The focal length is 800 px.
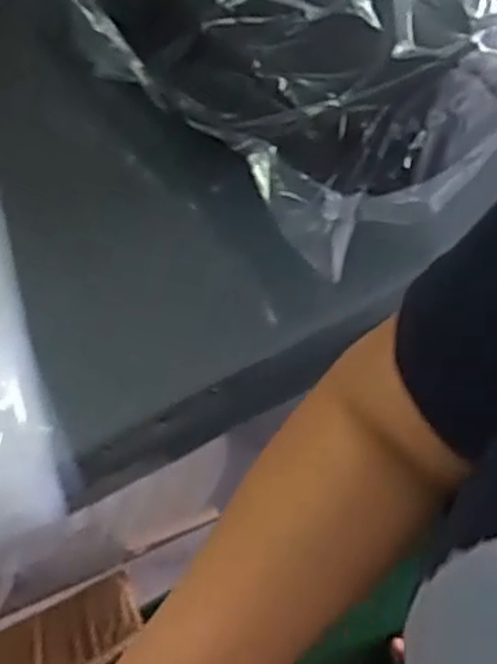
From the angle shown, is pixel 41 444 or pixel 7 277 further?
pixel 7 277

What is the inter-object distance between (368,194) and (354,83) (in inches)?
2.97

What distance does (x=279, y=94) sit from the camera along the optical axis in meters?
0.549

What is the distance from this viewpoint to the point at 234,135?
1.916 ft

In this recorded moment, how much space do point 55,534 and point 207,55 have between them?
388mm

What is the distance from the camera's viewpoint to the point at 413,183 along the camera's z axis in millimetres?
538

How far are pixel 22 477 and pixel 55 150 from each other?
58.7 centimetres

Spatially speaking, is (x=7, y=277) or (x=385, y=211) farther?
(x=7, y=277)

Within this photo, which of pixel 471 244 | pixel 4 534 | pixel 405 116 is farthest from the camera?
pixel 4 534

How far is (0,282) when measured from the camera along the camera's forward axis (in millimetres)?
671

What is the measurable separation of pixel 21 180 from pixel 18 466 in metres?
0.598

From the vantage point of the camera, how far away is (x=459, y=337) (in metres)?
0.398

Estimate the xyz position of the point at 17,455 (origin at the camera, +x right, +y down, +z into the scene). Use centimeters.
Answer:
(-17.4, 9.2, 60.2)

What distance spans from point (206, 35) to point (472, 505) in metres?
0.389

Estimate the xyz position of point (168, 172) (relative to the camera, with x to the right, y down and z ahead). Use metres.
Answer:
(-0.083, -0.165, 0.813)

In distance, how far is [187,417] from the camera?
2.103 feet

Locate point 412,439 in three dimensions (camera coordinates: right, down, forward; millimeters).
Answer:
(77, 50, 390)

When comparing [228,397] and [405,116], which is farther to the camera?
[228,397]

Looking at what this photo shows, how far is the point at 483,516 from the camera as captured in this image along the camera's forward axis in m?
0.428

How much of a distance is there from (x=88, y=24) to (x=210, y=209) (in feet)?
0.699

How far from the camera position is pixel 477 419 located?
0.418 meters

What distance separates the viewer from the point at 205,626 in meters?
0.386

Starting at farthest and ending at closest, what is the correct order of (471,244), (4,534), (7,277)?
(7,277) → (4,534) → (471,244)
